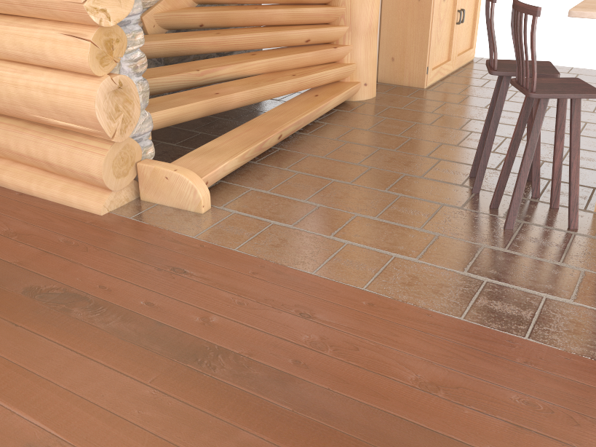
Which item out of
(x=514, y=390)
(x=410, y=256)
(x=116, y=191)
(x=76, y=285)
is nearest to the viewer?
(x=514, y=390)

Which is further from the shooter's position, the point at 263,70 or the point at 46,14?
the point at 263,70

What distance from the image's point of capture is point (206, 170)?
4321 millimetres

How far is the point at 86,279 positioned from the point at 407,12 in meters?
4.88

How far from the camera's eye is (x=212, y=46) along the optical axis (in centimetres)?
581

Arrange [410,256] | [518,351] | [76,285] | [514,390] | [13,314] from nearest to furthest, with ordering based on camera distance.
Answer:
[514,390]
[518,351]
[13,314]
[76,285]
[410,256]

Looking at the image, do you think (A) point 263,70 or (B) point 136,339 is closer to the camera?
(B) point 136,339

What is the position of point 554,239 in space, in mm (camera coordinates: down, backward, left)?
(97, -3874, -1523)

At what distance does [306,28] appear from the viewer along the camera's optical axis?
20.3 feet

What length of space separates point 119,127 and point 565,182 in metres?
3.13

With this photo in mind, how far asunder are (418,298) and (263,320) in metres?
0.80

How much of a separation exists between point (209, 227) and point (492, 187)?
2.03 metres

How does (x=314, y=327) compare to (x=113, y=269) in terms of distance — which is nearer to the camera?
(x=314, y=327)

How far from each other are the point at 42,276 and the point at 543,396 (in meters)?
2.53

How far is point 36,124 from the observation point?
440 centimetres

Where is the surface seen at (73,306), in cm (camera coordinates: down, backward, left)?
(41, -320, 112)

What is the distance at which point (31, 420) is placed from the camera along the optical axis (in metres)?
2.49

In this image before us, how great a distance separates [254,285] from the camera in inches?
133

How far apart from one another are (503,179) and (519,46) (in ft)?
2.85

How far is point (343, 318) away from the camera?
3.12 meters

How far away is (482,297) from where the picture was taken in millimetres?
3302

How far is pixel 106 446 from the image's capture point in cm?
237

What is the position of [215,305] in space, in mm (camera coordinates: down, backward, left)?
(407, -3214, 413)
